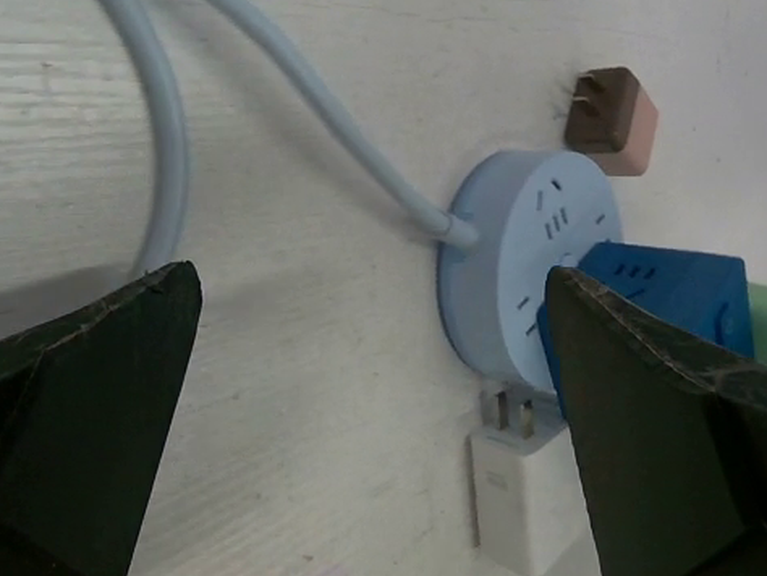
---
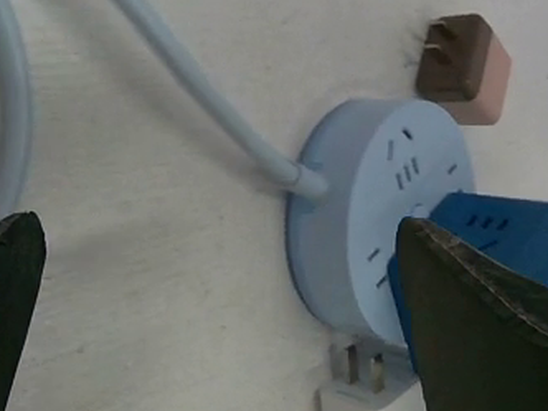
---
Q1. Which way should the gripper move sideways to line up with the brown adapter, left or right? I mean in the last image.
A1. Right

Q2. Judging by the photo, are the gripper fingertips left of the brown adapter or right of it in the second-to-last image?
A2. Left

